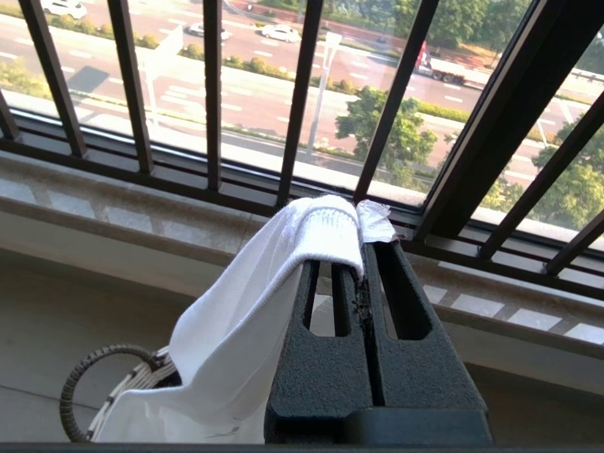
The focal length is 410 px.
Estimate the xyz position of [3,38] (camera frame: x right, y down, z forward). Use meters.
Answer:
(-0.483, -0.305, 0.671)

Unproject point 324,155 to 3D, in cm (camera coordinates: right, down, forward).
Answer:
(4.1, -12.4, 71.7)

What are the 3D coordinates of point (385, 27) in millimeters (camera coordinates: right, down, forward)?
(111, -261, 531)

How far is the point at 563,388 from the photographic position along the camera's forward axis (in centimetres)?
84.8

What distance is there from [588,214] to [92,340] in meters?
0.997

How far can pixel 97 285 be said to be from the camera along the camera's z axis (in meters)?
0.932

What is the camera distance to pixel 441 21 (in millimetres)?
523

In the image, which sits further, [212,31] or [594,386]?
[594,386]

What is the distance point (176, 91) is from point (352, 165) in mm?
323

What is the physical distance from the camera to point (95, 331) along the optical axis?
88.8cm

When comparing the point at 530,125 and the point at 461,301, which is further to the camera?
the point at 461,301

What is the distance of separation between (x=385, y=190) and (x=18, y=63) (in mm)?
679

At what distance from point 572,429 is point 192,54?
1.068 m

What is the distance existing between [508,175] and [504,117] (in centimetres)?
13.3

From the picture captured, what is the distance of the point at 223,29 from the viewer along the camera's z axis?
574 mm

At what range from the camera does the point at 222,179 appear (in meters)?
0.757

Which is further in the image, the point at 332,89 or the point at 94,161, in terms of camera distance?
the point at 94,161

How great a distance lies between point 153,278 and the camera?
0.856 m

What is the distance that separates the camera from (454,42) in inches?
21.44

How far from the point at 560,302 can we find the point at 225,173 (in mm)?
677

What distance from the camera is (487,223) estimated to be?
759mm
